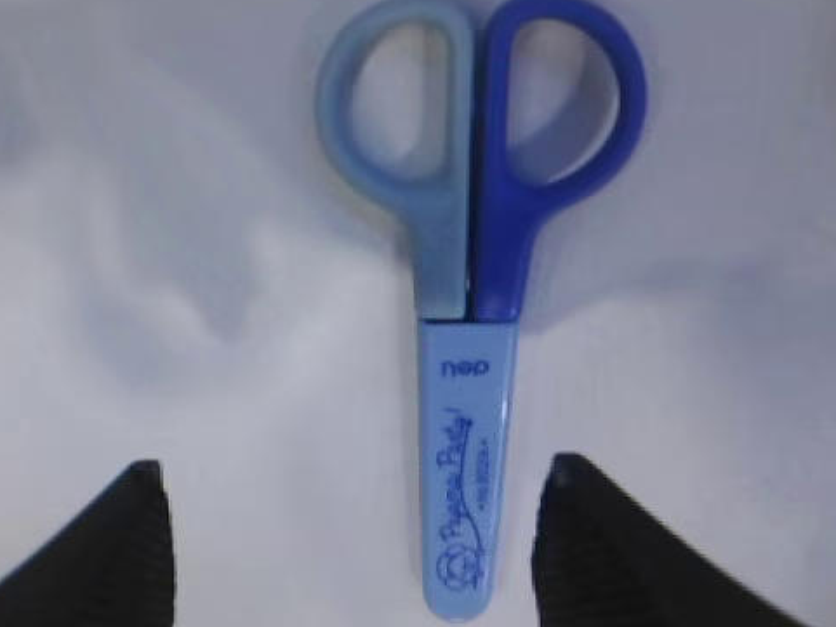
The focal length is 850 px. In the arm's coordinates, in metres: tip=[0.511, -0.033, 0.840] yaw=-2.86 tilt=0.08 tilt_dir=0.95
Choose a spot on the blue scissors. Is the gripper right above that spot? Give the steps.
Blue scissors: pixel (471, 327)
Going straight down, the gripper lands at: (357, 330)
Error right in the image ~ 0.020 m
Error up in the image ~ 0.006 m
Image right, in the arm's axes = (cos(yaw), sin(yaw)) = (cos(-2.86), sin(-2.86)) = (-0.961, -0.278)
Image up, in the arm's axes = (-sin(yaw), cos(yaw)) = (0.278, -0.961)
Move = error right * image right + error up * image up = 0.020 * (-0.961, -0.278) + 0.006 * (0.278, -0.961) = (-0.018, -0.011) m
Target = tip + move = (0.511, -0.033) + (-0.018, -0.011) = (0.493, -0.044) m
Distance to move = sqrt((-0.018)**2 + (-0.011)**2) = 0.021 m
Lined up (within 0.02 m)? 0.021 >= 0.02, so no
